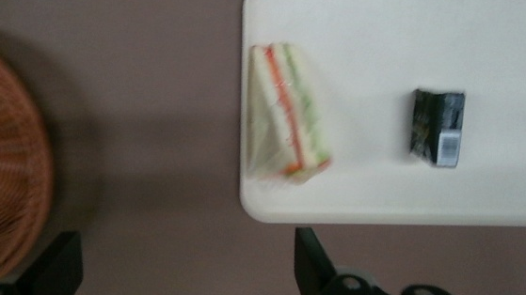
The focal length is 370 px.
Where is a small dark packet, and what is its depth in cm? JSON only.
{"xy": [437, 111], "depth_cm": 34.4}
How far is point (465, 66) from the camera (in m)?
0.389
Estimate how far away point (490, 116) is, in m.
0.396
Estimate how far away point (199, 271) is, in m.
0.431
